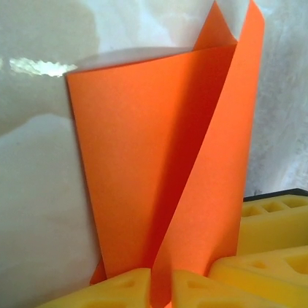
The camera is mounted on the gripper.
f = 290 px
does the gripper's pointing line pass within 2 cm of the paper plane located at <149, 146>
No

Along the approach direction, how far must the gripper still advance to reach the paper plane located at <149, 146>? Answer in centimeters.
About 0.8 cm

